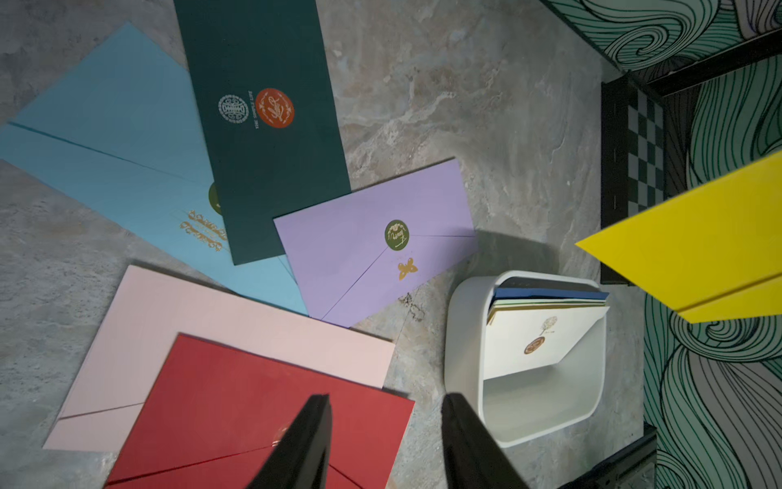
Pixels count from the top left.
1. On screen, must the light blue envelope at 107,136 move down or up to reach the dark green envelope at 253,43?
up
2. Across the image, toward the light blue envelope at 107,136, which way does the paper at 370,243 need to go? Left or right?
left
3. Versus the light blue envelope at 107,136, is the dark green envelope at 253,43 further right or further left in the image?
right
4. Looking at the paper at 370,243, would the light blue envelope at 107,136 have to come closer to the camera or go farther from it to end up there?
farther
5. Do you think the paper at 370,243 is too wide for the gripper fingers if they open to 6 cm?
yes
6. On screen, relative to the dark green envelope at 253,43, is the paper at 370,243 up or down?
down
